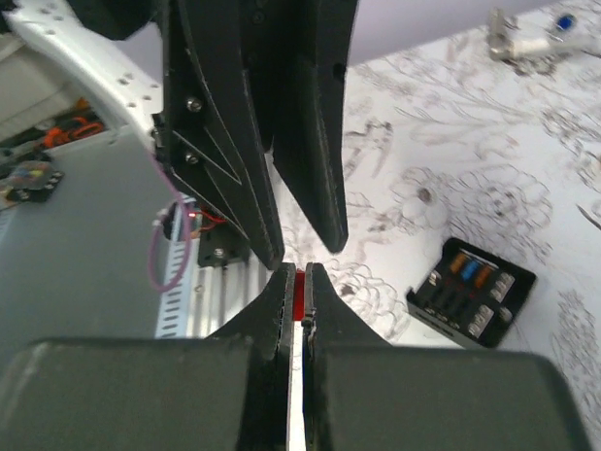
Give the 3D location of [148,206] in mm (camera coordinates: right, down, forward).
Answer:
(-238, -30, 597)

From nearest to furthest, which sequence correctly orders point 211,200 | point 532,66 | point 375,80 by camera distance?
point 211,200, point 532,66, point 375,80

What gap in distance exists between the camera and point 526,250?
38.5 cm

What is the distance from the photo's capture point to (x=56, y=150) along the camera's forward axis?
0.79 metres

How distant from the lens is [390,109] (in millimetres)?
577

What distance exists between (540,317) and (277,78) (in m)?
0.32

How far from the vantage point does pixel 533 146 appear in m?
0.46

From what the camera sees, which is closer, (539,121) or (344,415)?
(344,415)

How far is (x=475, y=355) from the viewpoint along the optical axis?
33mm

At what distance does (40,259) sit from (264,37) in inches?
23.62

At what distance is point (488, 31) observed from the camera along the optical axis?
579mm

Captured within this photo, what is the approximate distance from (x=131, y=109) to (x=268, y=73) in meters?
0.27

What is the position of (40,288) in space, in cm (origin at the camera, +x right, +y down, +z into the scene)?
(-38.4, 9.2, 56.0)

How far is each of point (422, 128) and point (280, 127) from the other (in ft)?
1.25

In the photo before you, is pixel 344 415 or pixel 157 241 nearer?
pixel 344 415

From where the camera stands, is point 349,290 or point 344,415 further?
point 349,290

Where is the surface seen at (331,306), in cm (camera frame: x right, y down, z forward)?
(0.8, 2.1, 9.7)

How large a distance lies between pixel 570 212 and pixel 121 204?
24.27 inches

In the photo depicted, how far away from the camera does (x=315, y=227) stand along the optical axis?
18.9 cm

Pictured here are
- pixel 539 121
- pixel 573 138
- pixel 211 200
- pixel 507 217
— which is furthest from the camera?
pixel 539 121

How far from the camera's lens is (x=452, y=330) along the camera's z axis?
333 mm

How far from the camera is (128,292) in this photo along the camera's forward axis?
0.50 metres

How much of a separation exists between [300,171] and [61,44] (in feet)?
1.14
